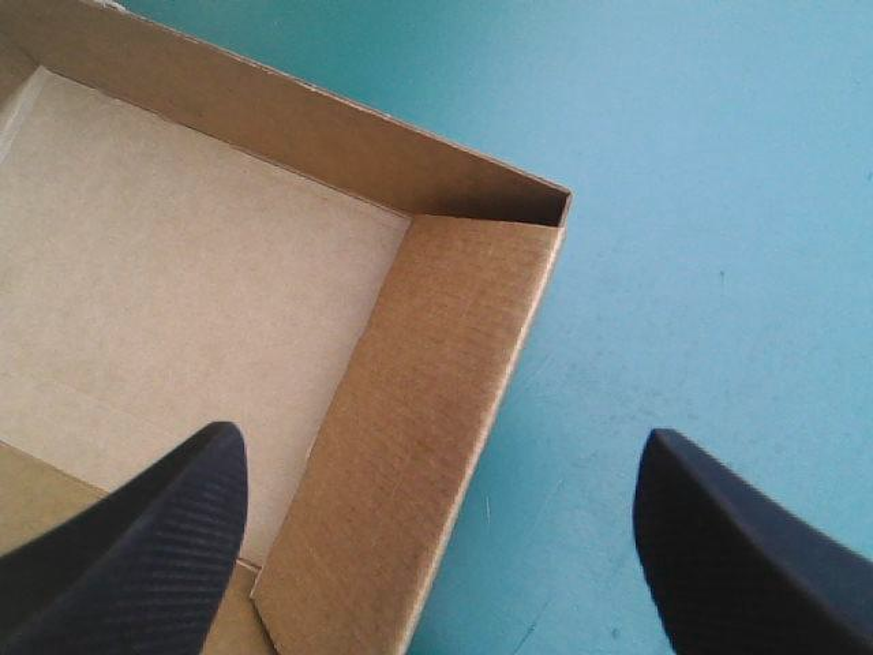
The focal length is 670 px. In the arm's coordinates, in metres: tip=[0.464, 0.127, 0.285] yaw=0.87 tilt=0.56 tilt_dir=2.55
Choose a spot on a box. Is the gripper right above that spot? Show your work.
Box: at (238, 246)
Spot straight below the gripper: (454, 455)
Gap right in the picture ≈ -0.111 m
Gap up in the picture ≈ 0.092 m
Picture right, in the arm's axes = (cos(yaw), sin(yaw)) = (cos(0.87), sin(0.87)) = (0.645, 0.764)
Picture up, in the arm's axes = (-sin(yaw), cos(yaw)) = (-0.764, 0.645)
Move = gap right * picture right + gap up * picture up = -0.111 * (0.645, 0.764) + 0.092 * (-0.764, 0.645) = (-0.142, -0.025) m
Target = tip + move = (0.464, 0.127) + (-0.142, -0.025) = (0.322, 0.102) m
Distance to move = sqrt((-0.142)^2 + (-0.025)^2) = 0.144 m
Lined up (within 0.02 m)? 0.144 >= 0.02, so no
